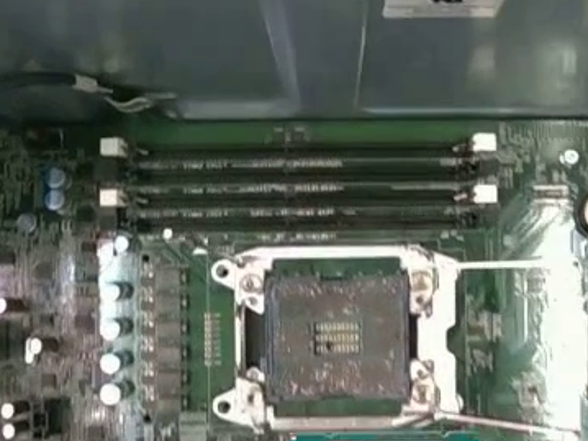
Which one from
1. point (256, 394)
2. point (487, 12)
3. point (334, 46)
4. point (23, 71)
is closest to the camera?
point (487, 12)

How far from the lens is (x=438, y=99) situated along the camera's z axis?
0.25 m

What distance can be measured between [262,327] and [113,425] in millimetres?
74

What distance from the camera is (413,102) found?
25.9 centimetres

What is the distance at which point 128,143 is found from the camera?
0.27 metres

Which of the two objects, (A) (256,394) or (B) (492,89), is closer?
(B) (492,89)

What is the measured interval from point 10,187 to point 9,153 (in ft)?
0.05

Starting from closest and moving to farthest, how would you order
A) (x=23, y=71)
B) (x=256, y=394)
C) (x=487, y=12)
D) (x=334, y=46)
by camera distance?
(x=487, y=12) < (x=334, y=46) < (x=23, y=71) < (x=256, y=394)

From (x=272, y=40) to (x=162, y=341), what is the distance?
134mm

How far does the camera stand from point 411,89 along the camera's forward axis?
0.24 m

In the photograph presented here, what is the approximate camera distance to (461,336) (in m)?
0.26

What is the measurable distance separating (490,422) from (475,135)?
117mm

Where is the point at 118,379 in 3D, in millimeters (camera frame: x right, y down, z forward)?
(-72, 66, 271)

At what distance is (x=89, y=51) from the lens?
0.20 m

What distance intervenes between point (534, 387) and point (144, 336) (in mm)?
164

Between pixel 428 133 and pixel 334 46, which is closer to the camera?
pixel 334 46

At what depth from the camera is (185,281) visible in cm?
27.2

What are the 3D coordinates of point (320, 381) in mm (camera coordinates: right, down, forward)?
(11, 66, 263)

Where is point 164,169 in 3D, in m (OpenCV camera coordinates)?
(-0.053, -0.021, 0.276)

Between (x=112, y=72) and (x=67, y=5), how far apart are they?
0.188 ft

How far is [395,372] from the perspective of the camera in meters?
0.26

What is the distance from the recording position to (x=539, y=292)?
0.867 ft

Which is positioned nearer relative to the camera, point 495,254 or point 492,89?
point 492,89
